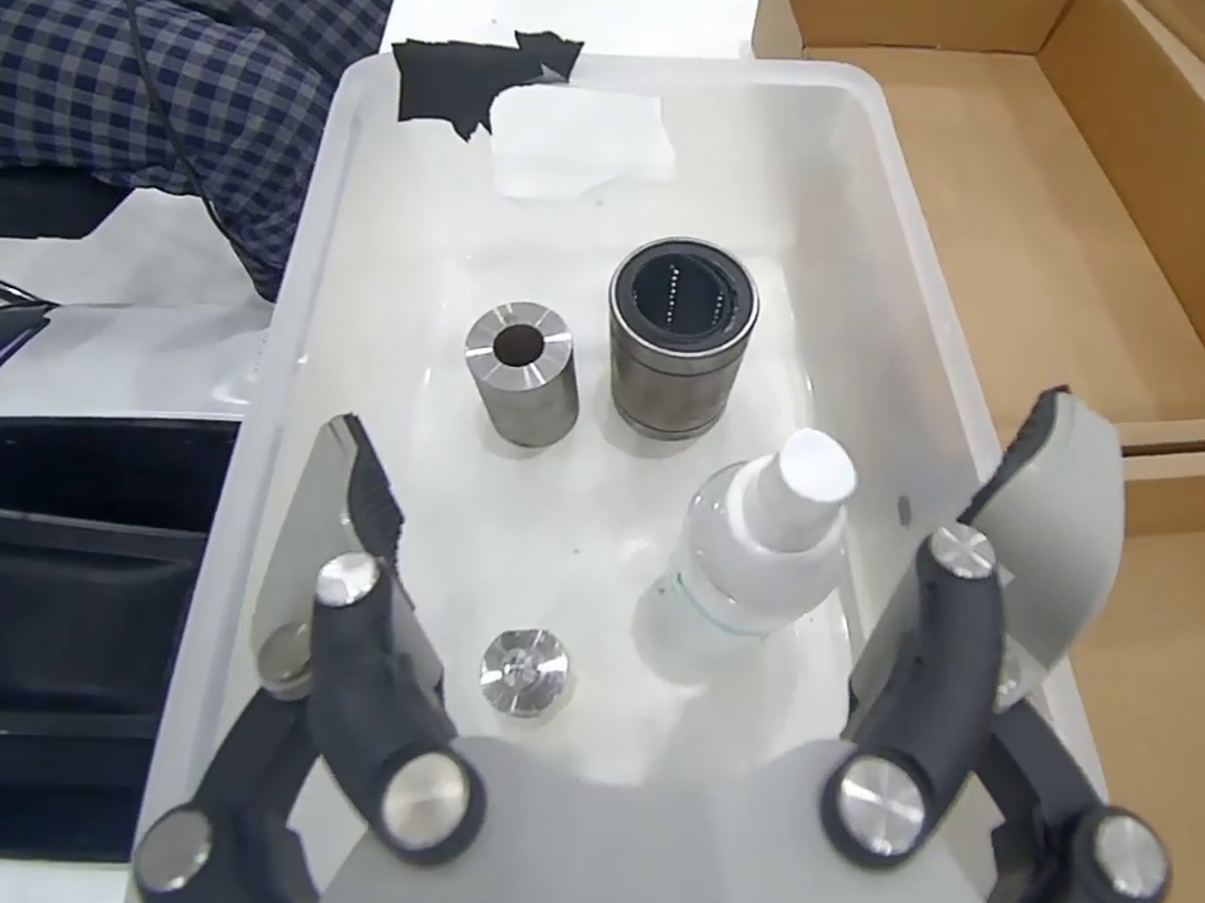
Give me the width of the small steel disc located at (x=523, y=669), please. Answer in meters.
About 0.026 m, judging by the image.

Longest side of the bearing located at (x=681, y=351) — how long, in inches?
Roughly 3.1 in.

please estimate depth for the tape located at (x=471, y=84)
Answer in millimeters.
222 mm.

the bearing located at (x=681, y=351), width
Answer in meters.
0.047 m or so.

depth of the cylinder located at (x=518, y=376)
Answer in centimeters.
I'd estimate 21.3 cm.

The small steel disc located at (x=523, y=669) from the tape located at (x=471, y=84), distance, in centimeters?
It's about 20.3 cm.

